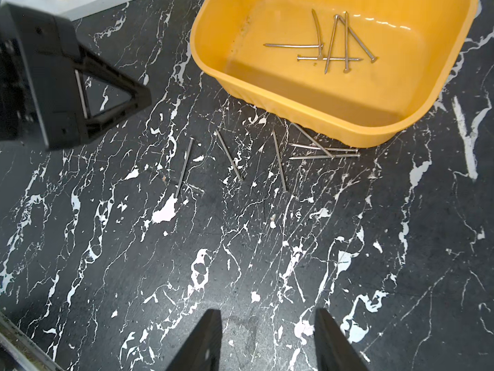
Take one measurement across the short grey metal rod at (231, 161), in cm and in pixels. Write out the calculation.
Actual size ≈ 7.4 cm
Edge pixels: (215, 129), (241, 180)
Size in pixels = sqrt((241 - 215)^2 + (180 - 129)^2) = 57 px
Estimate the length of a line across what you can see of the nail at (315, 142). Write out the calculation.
Actual size ≈ 6.0 cm
Edge pixels: (293, 123), (333, 157)
Size in pixels = sqrt((333 - 293)^2 + (157 - 123)^2) = 52 px
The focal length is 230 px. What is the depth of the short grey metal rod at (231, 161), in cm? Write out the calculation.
Depth = focal length * actual size / size in pixels = 230 * 7.4 / 57 = 29.9 cm
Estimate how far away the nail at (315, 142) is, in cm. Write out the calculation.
Depth = focal length * actual size / size in pixels = 230 * 6.0 / 52 = 26.5 cm
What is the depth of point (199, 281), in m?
0.265
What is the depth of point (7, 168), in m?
0.382
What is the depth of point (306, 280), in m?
0.237
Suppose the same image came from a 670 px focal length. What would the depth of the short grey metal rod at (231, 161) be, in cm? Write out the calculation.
Depth = focal length * actual size / size in pixels = 670 * 7.4 / 57 = 87.0 cm
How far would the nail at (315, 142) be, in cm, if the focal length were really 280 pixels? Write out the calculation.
Depth = focal length * actual size / size in pixels = 280 * 6.0 / 52 = 32.3 cm
